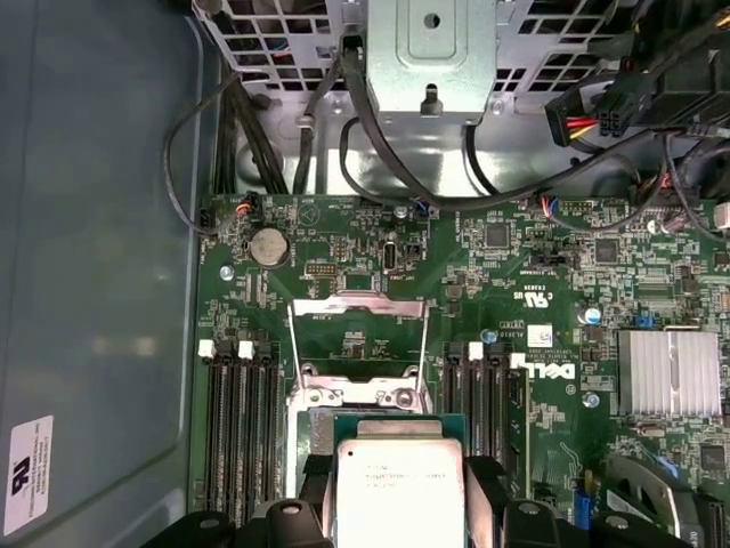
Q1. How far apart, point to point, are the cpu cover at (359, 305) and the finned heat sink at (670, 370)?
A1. 16.0 centimetres

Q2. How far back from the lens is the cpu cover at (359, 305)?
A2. 20.2 centimetres

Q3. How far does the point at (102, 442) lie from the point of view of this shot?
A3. 16.8 centimetres

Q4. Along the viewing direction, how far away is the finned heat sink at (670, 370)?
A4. 22.3 centimetres

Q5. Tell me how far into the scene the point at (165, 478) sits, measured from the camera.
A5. 21.8 centimetres

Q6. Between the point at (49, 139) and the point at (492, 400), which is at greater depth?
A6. the point at (492, 400)

